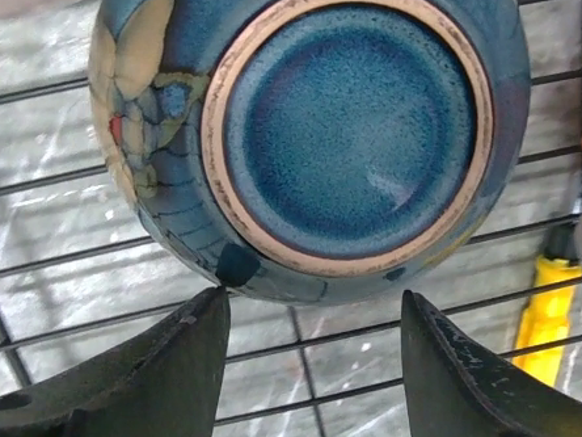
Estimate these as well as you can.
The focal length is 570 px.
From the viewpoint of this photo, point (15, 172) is 20.3 centimetres away.
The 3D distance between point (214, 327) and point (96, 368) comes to 4.0 centimetres.
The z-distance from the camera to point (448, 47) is 11.1 centimetres.
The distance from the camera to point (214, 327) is 13.1 centimetres.
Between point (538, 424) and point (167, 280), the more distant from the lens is point (167, 280).
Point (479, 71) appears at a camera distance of 11.4 centimetres.
